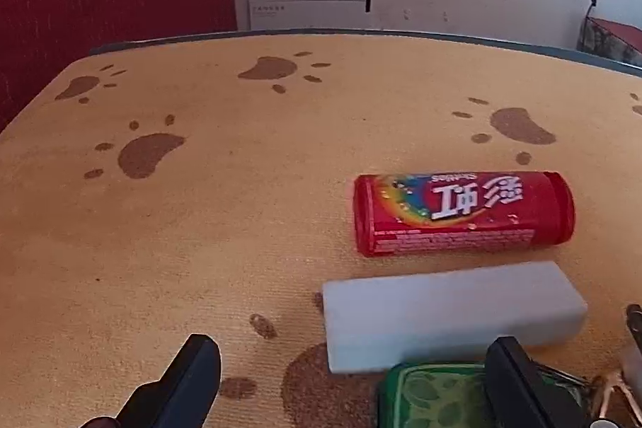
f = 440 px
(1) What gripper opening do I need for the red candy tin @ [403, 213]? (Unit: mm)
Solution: 30
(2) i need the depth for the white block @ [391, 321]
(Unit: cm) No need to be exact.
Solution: 14
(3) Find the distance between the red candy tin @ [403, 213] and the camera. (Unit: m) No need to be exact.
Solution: 0.16
